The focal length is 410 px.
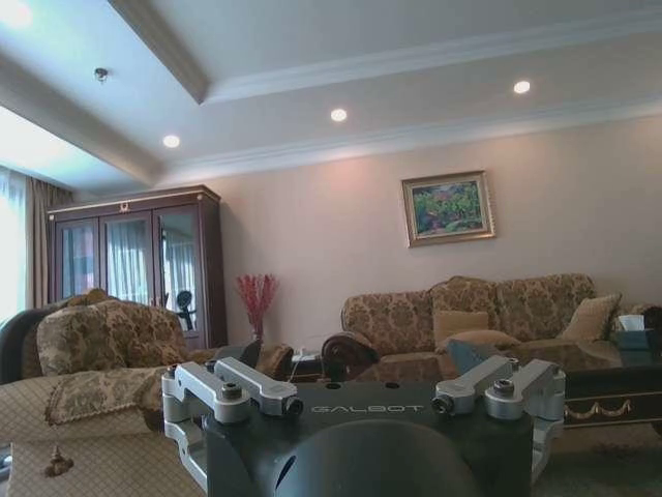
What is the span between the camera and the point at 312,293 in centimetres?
378.6

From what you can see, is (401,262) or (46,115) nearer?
(46,115)

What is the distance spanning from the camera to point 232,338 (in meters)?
3.727

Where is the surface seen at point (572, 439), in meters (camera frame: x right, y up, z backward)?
(1.291, -0.997, -2.182)

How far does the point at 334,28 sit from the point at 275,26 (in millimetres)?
380

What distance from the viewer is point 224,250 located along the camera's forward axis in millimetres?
3954

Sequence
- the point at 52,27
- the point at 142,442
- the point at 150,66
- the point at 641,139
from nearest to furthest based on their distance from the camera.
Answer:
the point at 142,442 < the point at 52,27 < the point at 150,66 < the point at 641,139

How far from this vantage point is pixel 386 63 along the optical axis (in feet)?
9.647

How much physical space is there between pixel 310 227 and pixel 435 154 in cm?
137.0

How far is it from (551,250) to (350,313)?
1877 millimetres

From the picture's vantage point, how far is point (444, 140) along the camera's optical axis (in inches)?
151.91

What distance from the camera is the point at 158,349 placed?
6.612 ft

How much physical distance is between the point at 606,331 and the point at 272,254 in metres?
2.733

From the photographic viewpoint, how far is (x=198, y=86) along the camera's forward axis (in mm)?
3006

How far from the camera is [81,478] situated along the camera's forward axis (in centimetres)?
147.3

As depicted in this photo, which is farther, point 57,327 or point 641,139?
point 641,139

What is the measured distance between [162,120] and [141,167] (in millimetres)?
869

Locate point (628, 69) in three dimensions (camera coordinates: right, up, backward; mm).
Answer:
(2370, 1482, -3247)

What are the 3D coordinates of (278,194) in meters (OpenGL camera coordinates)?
(-0.529, 0.588, -3.982)

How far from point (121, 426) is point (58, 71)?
92.94 inches

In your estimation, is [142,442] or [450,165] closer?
[142,442]

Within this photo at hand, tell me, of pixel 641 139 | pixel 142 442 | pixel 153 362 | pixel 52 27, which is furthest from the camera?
pixel 641 139

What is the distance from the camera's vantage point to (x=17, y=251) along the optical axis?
358.0 centimetres
